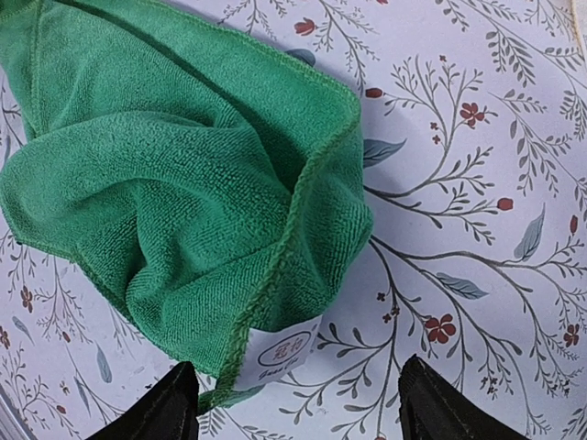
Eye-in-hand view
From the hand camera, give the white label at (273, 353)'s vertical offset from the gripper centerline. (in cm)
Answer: Up 0.9 cm.
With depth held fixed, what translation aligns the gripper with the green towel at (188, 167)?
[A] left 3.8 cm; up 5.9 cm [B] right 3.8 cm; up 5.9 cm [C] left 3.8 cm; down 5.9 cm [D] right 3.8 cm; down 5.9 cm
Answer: [A]
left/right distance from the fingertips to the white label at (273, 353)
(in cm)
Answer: Left 0.8 cm.
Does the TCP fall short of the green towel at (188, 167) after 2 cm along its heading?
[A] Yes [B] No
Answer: [A]
